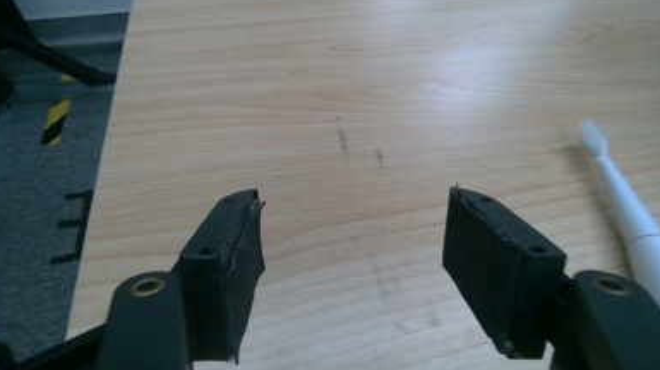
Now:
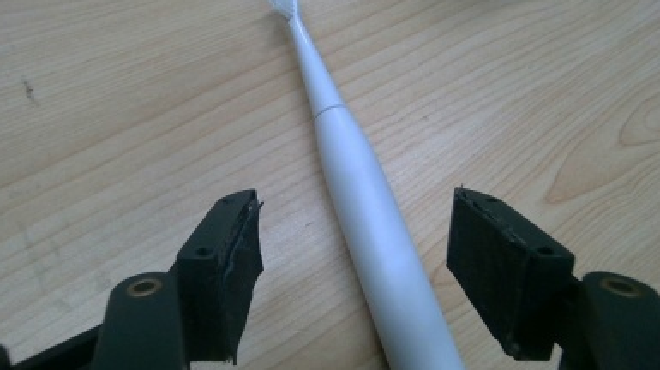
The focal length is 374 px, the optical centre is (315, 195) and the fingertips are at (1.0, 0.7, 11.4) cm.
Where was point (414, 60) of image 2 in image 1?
out of view
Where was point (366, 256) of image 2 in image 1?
out of view
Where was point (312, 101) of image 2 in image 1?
[628, 225]
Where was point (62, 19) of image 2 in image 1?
[404, 115]
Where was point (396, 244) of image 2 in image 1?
out of view
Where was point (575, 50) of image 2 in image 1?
out of view
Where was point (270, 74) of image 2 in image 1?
[569, 193]
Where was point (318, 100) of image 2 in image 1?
[637, 225]
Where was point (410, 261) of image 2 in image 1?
out of view
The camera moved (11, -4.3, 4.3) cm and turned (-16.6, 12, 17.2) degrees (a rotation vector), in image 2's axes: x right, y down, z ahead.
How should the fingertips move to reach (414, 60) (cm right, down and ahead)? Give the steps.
Match in image 1: out of view, so can't triangulate
Estimated depth ≈ 19.5 cm
Right of the camera = (x - centre x) · depth / focal length = (414 - 315) · 19.5 / 374 = 5.2 cm
Down from the camera = (y - centre y) · depth / focal length = (60 - 195) · 19.5 / 374 = -7.0 cm
Offset = (right, down, depth) - fingertips = (5.2, -7.0, 19.5) - (1.0, 0.7, 11.4) = (4.2, -7.7, 8.1) cm
Would closing now pinch that exact spot? no
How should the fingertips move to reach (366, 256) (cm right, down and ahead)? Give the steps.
Match in image 1: out of view, so can't triangulate
Estimated depth ≈ 14.3 cm
Right of the camera = (x - centre x) · depth / focal length = (366 - 315) · 14.3 / 374 = 2.0 cm
Down from the camera = (y - centre y) · depth / focal length = (256 - 195) · 14.3 / 374 = 2.3 cm
Offset = (right, down, depth) - fingertips = (2.0, 2.3, 14.3) - (1.0, 0.7, 11.4) = (1.0, 1.6, 2.9) cm
Would closing now pinch that exact spot? no
